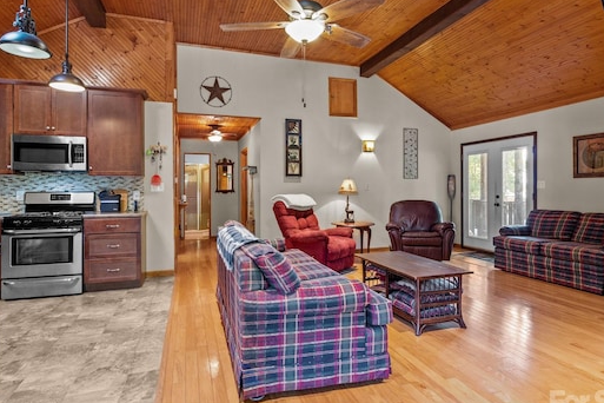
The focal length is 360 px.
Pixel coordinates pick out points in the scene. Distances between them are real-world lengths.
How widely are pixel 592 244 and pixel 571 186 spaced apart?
1.34 m

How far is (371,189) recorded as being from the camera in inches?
276

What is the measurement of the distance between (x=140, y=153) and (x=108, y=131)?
438 mm

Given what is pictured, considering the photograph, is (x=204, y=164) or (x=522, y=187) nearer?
(x=522, y=187)

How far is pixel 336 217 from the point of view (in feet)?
22.2

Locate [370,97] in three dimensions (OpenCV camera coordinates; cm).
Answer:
(130, -200, 701)

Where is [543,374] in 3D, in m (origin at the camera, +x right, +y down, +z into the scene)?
(1.53, 1.09, 2.30)

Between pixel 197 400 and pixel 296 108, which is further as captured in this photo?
pixel 296 108

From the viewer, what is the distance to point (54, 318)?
10.6ft

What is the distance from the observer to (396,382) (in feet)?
7.21

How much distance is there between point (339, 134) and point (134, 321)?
4804 mm

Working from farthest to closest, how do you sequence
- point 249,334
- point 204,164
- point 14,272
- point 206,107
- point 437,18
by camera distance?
point 204,164 > point 206,107 > point 437,18 > point 14,272 > point 249,334

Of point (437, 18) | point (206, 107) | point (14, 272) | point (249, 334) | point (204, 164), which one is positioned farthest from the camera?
point (204, 164)

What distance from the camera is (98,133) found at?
4.35 m

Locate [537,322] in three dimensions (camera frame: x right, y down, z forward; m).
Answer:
(2.07, 1.07, 3.22)

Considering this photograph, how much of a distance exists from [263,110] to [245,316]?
4.86m

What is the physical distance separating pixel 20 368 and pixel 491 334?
11.3 feet

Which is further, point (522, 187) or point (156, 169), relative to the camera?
point (522, 187)

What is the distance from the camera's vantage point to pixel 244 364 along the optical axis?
6.51ft

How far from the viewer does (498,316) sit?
11.0 feet

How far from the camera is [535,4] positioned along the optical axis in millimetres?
4275

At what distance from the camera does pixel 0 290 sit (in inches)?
148

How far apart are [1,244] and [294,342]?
11.6 feet
